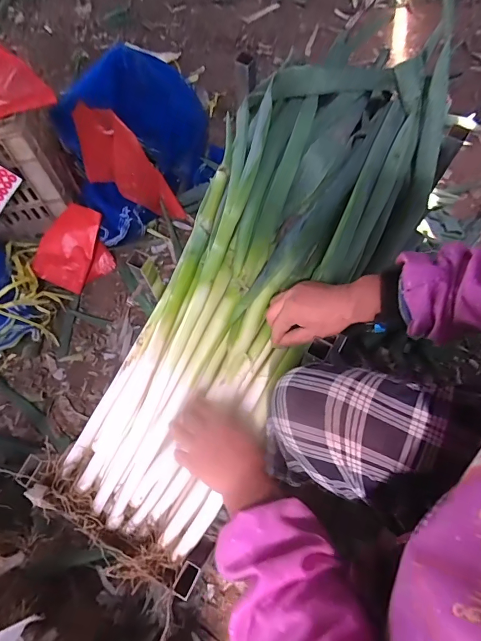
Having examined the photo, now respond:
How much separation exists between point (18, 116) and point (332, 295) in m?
0.845

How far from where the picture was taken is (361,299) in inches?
18.17

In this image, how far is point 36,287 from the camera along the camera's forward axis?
3.119ft

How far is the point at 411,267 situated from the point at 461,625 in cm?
31.9

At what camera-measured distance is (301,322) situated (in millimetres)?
487

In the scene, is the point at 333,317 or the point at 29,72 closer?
the point at 333,317

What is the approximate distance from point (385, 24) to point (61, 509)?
1968 millimetres

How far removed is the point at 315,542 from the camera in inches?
13.51

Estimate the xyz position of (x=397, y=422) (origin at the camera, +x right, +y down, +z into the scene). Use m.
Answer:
(0.142, 0.095, 0.348)

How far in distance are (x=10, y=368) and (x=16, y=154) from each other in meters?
0.514

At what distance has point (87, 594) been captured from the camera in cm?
67.4

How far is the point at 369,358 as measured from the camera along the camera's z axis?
2.945 feet

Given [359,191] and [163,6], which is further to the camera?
[163,6]

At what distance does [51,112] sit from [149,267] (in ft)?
2.585

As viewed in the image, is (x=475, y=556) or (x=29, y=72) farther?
(x=29, y=72)

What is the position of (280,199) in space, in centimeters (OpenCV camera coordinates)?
(5.6, -16.9, 56.7)

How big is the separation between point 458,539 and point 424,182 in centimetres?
49.7

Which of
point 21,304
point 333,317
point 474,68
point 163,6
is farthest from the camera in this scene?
point 163,6

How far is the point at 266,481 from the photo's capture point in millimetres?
408

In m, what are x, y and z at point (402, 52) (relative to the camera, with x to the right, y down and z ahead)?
(0.587, -0.970, 1.521)

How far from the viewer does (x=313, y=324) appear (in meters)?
0.483

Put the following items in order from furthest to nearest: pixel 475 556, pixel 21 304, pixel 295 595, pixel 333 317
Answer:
pixel 21 304
pixel 333 317
pixel 295 595
pixel 475 556

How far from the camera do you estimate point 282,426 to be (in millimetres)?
372
